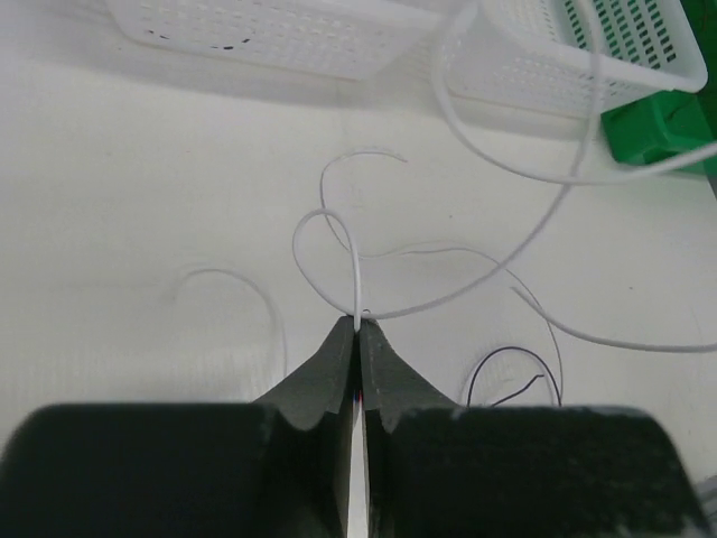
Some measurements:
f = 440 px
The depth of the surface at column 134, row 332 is 24.6 centimeters.
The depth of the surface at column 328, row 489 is 5.9 centimeters.
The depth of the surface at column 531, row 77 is 37.4 centimeters.
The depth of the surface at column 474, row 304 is 34.7 centimeters.
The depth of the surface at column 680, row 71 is 41.6 centimeters.
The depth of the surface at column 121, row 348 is 24.1 centimeters.
